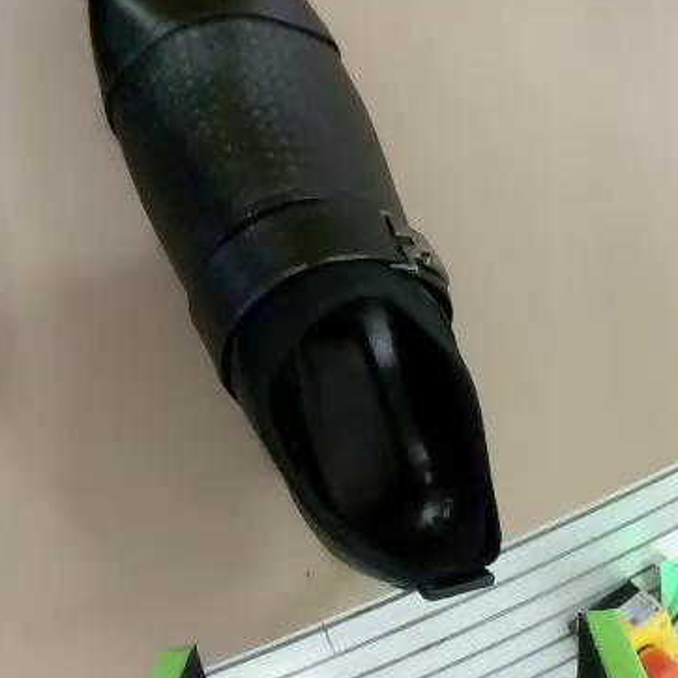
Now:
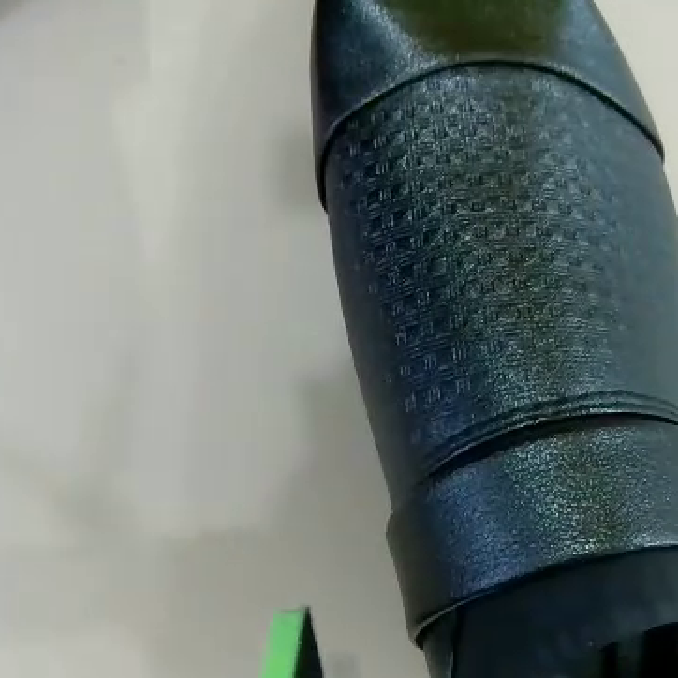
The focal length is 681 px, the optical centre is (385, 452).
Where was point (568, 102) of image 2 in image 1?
[257, 31]
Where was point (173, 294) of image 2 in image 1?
[23, 223]
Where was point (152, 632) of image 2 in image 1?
[57, 481]
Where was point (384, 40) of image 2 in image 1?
[135, 20]
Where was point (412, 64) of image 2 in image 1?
[155, 32]
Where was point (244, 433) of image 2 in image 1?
[90, 307]
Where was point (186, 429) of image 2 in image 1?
[50, 315]
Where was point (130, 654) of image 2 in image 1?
[44, 506]
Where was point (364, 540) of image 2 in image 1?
[191, 364]
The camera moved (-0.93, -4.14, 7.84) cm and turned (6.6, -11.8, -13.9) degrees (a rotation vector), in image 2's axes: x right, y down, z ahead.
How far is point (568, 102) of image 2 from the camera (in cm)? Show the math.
Match in image 1: (257, 31)
Lens distortion: too large to triangulate
Depth: about 12.1 cm
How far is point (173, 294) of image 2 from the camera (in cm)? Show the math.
Match in image 1: (23, 223)
Lens distortion: too large to triangulate
Depth: about 17.5 cm
